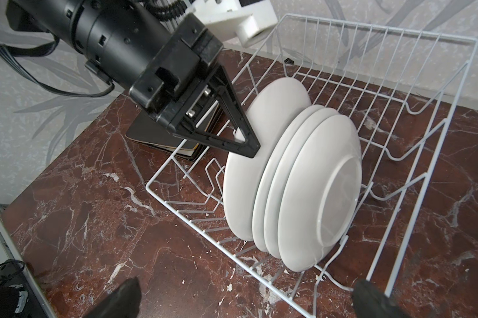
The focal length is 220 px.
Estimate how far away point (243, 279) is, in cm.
34.8
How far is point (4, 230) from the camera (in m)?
0.514
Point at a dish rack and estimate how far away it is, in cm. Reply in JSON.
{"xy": [366, 70], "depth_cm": 50.1}
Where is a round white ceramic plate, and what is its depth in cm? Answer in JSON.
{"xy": [281, 100], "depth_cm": 24.0}
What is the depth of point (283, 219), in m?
0.227
